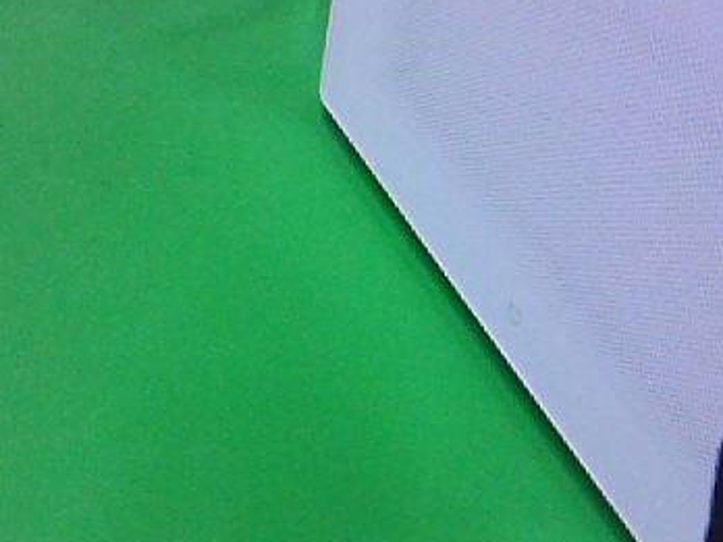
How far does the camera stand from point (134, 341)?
44.2 cm

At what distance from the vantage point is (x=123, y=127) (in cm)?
52.5

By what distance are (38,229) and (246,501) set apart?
0.560ft

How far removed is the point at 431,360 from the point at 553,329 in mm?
64

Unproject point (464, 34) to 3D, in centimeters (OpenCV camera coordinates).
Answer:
(4.1, -9.4, 40.7)

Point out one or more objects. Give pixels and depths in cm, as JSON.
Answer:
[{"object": "door", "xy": [688, 148], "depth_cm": 32.0}]

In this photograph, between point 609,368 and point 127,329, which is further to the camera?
point 127,329

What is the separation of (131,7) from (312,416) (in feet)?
0.95

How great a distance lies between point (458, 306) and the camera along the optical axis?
1.559 feet

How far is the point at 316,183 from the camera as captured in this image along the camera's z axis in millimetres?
515

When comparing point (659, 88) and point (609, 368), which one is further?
point (609, 368)

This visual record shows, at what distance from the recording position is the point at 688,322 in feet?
1.13

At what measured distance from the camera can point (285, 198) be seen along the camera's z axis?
50.6cm

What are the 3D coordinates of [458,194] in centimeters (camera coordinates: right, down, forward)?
(4.2, -3.4, 44.9)

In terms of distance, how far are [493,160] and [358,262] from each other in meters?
0.10

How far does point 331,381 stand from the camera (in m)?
0.44

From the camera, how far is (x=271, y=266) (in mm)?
477

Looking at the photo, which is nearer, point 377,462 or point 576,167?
point 576,167
